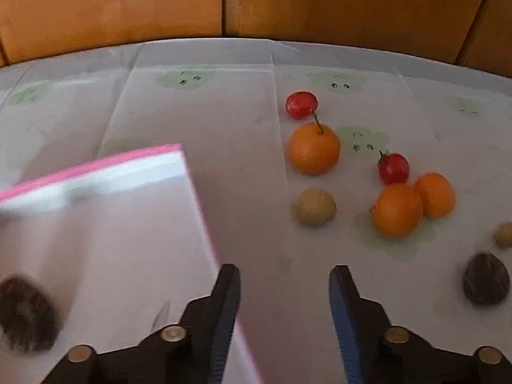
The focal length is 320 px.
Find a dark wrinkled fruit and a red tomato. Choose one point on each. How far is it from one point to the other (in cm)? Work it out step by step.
Dark wrinkled fruit: at (485, 276), depth ~ 19.3 cm
Red tomato: at (301, 105), depth ~ 28.2 cm
Offset across the image ~ 19.3 cm
Depth offset = 28.2 - 19.3 = 8.9 cm
Straight-line distance = sqrt(offset across the image**2 + depth offset**2) = sqrt(19.3**2 + 8.9**2) = 21.3 cm
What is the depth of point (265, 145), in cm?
26.8
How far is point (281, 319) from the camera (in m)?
0.183
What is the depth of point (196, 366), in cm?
6.2
